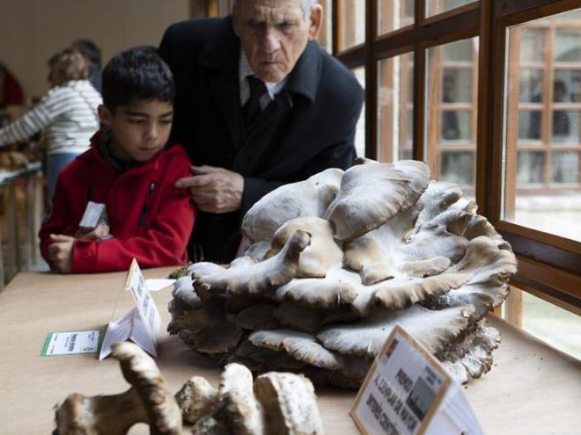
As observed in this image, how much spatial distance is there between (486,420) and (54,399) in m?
0.51

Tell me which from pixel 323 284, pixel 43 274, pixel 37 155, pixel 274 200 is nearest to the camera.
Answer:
pixel 323 284

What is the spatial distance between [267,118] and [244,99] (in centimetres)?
9

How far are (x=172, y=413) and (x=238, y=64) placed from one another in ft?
4.65

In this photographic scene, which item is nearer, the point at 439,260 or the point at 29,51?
the point at 439,260

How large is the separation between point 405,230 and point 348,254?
0.12 meters

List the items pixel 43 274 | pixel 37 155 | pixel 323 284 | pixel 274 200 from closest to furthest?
pixel 323 284, pixel 274 200, pixel 43 274, pixel 37 155

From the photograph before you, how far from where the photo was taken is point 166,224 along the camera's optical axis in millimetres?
1828

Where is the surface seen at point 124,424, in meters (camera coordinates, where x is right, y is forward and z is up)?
(-0.16, 0.74, -0.20)

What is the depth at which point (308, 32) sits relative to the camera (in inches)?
70.8

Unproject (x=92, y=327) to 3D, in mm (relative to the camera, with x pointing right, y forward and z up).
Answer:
(-324, 1290, -181)

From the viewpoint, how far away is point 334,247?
3.23 feet

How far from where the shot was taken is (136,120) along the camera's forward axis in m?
1.84

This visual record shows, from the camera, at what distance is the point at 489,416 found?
2.82 ft

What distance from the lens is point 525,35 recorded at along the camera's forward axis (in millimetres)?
1374

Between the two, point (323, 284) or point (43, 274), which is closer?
point (323, 284)

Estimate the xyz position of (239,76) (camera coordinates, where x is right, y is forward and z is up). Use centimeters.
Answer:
(-13, 198, 36)

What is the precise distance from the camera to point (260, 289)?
0.91 m

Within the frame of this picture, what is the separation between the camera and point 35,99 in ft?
28.4

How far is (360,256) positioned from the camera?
972 millimetres

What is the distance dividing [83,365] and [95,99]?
13.8 ft

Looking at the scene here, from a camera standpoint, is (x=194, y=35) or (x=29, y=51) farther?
(x=29, y=51)

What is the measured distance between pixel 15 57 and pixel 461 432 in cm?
898
